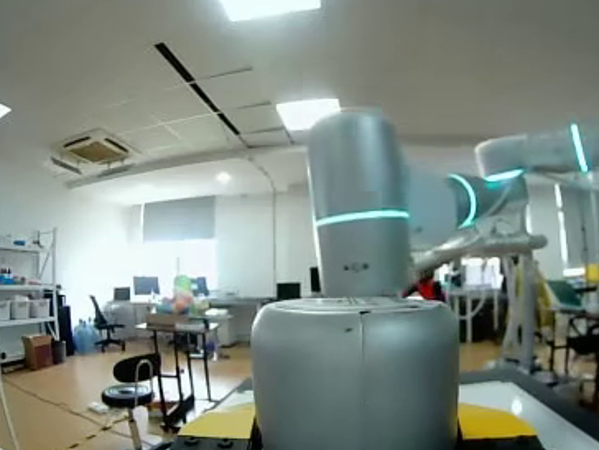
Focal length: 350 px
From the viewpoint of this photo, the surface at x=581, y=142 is 0.53 m away.
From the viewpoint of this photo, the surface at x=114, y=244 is 5.33 m away.
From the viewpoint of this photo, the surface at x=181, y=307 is 2.18 m away.
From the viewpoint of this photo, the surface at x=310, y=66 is 2.59 m away.
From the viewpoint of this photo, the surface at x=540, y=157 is 0.61 m away.
